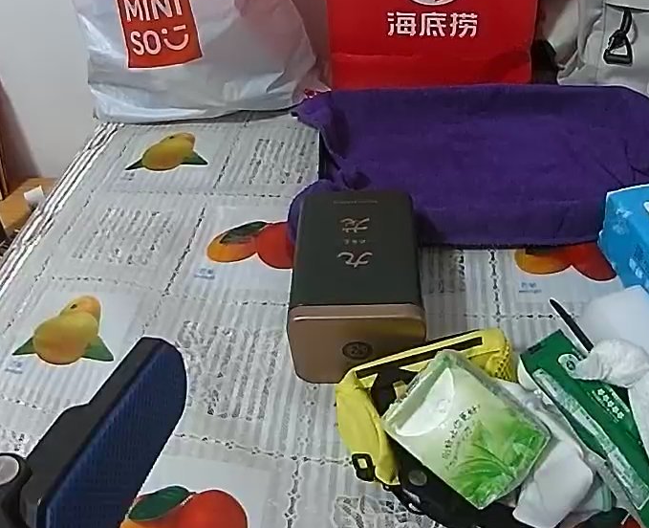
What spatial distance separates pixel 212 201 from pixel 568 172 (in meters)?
0.329

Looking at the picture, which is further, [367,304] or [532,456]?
[367,304]

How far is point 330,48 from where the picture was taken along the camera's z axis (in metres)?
0.619

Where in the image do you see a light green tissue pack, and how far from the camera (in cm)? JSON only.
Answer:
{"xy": [468, 437], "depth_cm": 28.1}

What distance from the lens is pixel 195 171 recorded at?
0.555m

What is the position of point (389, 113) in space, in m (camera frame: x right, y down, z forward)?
(0.064, -0.152, 0.579)

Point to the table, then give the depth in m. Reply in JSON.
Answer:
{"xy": [137, 268], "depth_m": 0.462}

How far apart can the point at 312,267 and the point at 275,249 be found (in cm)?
10.8

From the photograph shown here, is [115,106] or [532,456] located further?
[115,106]

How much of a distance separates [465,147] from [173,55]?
30.5cm

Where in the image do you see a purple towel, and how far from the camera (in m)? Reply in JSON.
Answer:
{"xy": [499, 163], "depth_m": 0.527}

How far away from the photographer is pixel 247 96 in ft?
1.940

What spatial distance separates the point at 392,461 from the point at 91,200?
38.1 cm

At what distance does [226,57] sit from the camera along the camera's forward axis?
55.3cm

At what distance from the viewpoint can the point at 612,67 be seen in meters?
0.561

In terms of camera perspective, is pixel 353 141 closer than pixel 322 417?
No

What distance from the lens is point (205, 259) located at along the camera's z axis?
1.530 ft

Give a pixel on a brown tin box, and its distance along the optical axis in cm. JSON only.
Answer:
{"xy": [356, 287], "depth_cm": 34.7}

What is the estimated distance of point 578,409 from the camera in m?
0.289

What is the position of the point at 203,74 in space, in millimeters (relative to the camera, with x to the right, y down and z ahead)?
(-127, -185, 562)

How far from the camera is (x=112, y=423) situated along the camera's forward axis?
0.090 m

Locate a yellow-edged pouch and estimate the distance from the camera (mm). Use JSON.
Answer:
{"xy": [361, 397], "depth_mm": 316}
